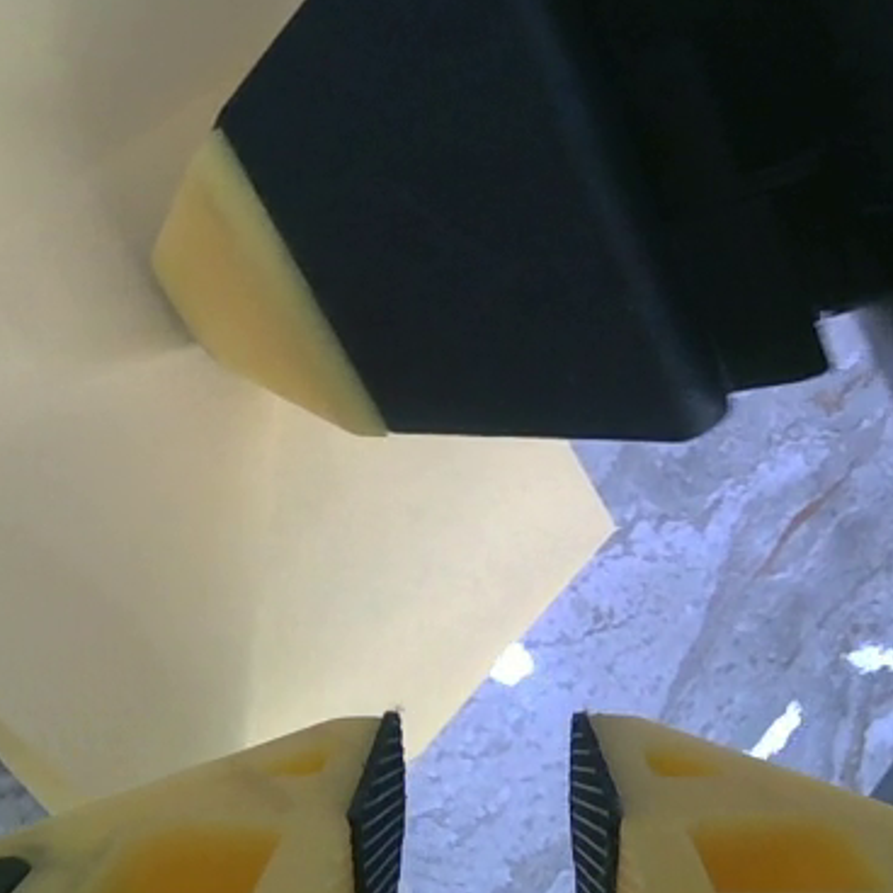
Compared with the jaws, the yellow paper at x=156, y=564 is off to the left.
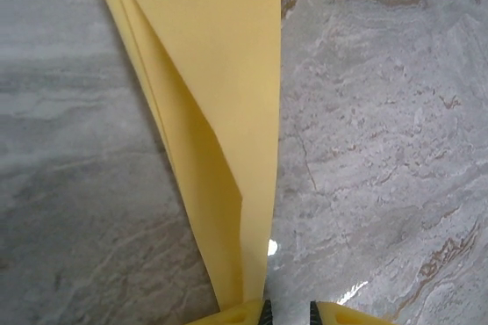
Compared with the jaws, the yellow paper at x=202, y=39 is off to the left.
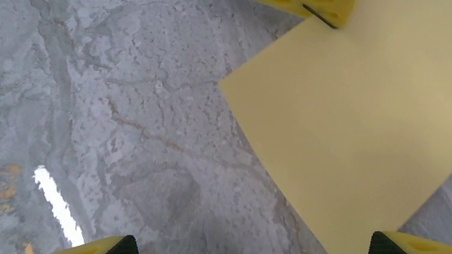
Compared with the jaws, the yellow paper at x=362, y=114 is off to the right.
